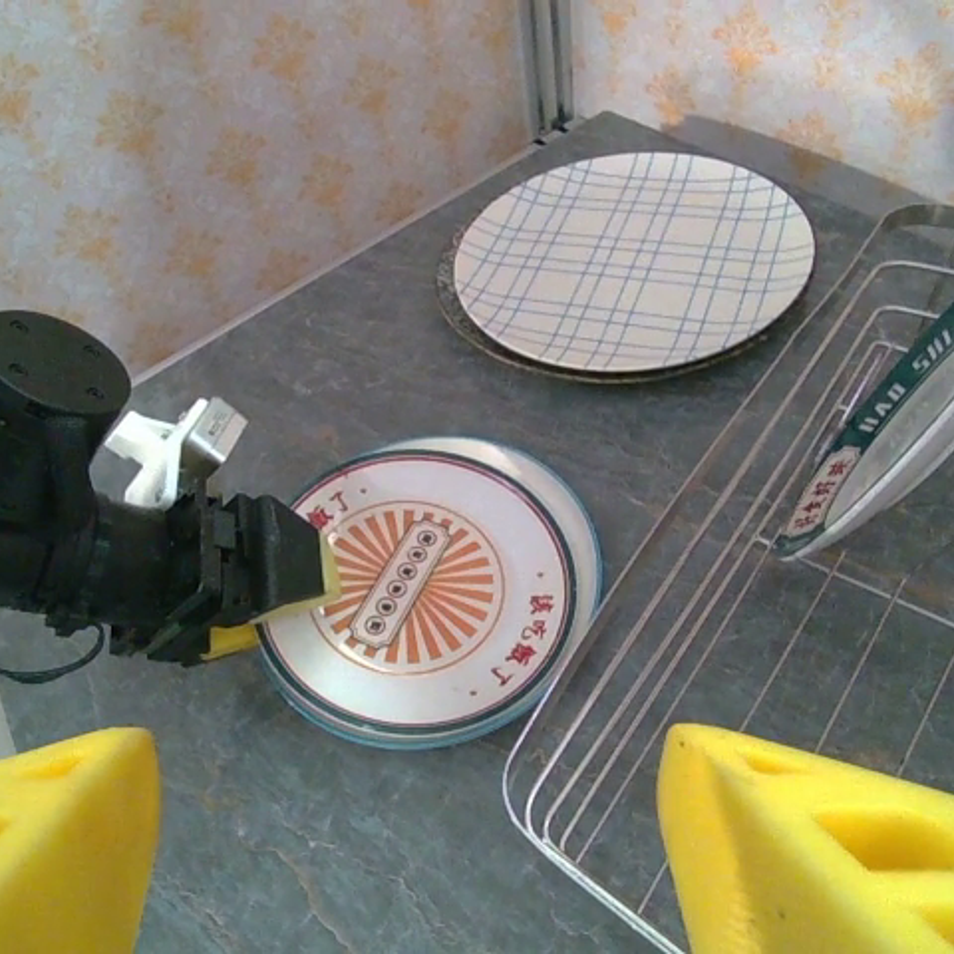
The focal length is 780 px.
the dish rack at (875, 658) lateral offset from jaws	9.2 inches to the right
fingertip advance needed to reach the dish rack at (875, 658)	9.3 inches
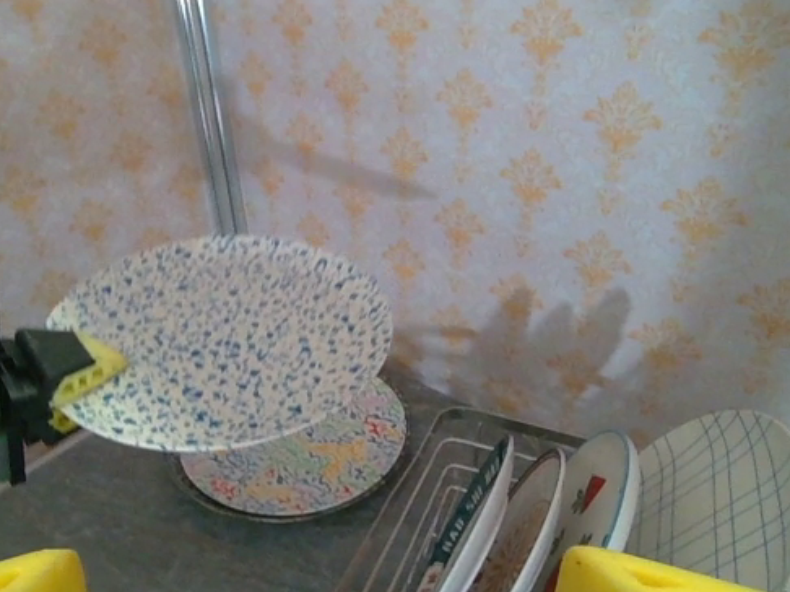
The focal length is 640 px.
the white plate at (223, 343) lateral offset from jaws	2.7 inches to the left
fingertip advance needed to reach the white plate at (223, 343)	13.3 inches
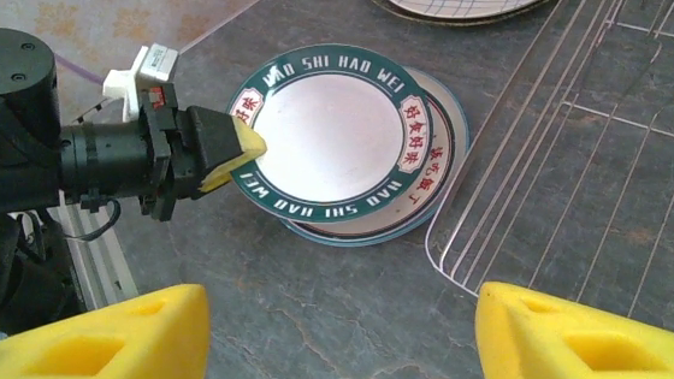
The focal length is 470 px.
the dish rack at (626, 120) lateral offset from jaws	9.9 inches to the right
fingertip advance needed to reach the dish rack at (626, 120)	11.9 inches
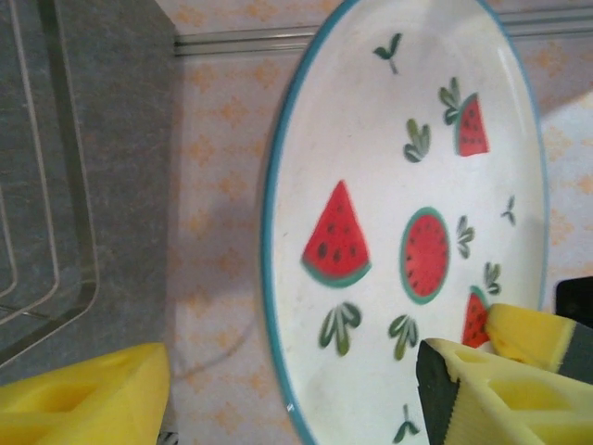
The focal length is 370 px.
the plate at (371, 185) lateral offset from jaws	1.0 inches to the right
fingertip advance needed to reach the rack at (46, 232)	10.1 inches
